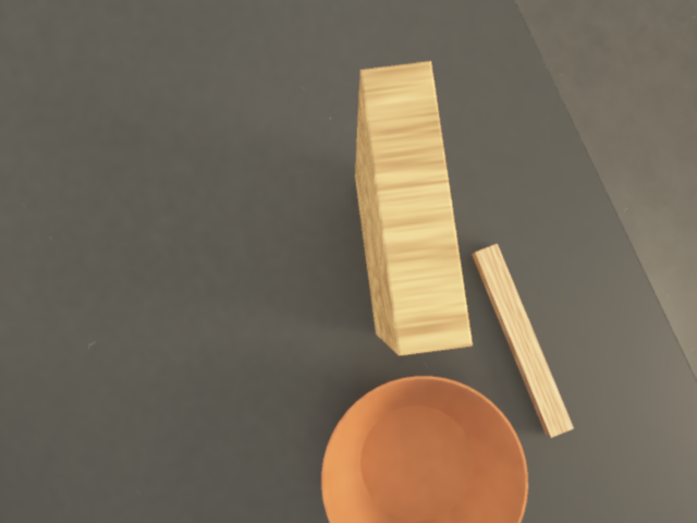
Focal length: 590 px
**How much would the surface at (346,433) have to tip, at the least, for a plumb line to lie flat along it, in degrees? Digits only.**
30

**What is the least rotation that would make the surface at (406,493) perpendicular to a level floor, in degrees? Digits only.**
90

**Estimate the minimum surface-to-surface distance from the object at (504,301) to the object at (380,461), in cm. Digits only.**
4.0

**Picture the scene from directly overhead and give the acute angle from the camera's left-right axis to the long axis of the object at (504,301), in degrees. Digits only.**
69

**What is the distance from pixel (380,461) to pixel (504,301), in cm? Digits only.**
14.6

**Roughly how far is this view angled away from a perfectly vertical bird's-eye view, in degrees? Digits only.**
5

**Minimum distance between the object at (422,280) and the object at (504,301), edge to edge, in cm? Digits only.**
4.9

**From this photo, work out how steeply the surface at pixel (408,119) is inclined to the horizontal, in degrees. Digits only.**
0

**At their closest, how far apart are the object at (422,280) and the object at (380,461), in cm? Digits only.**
2.8

